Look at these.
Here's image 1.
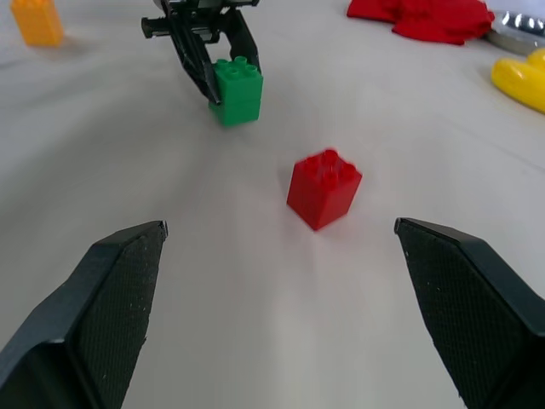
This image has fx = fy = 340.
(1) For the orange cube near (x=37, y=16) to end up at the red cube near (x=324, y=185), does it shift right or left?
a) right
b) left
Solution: a)
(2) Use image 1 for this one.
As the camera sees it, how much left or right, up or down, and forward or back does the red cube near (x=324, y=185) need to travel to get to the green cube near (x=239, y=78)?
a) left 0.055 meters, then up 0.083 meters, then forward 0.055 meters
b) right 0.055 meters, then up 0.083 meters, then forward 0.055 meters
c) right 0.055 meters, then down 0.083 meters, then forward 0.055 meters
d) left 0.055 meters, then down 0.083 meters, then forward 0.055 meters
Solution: a)
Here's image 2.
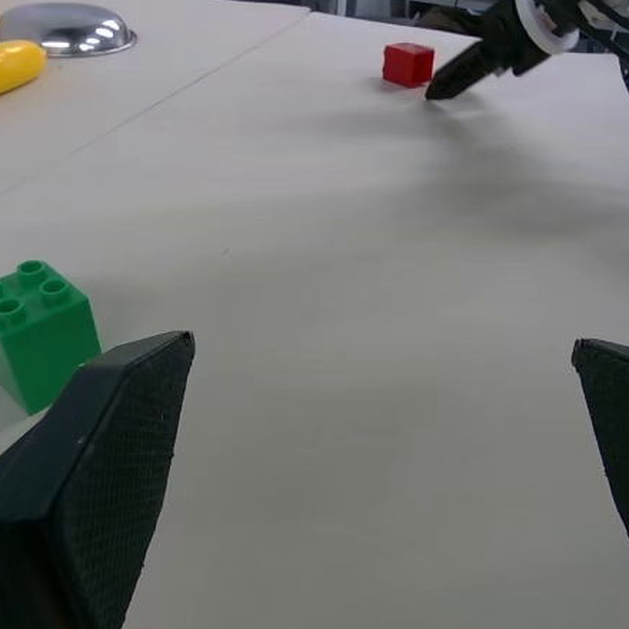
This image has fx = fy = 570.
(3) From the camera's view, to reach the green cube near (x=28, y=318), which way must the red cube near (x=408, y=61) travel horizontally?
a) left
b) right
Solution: a)
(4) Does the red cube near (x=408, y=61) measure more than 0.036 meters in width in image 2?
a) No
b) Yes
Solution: b)
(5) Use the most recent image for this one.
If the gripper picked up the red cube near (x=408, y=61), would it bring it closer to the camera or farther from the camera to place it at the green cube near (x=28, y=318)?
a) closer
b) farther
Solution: a)
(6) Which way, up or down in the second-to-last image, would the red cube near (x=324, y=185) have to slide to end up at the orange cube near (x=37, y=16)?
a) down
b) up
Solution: b)
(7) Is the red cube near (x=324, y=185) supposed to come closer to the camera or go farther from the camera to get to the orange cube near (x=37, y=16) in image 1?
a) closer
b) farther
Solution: b)
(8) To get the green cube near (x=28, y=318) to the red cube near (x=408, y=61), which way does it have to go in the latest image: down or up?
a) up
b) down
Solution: a)
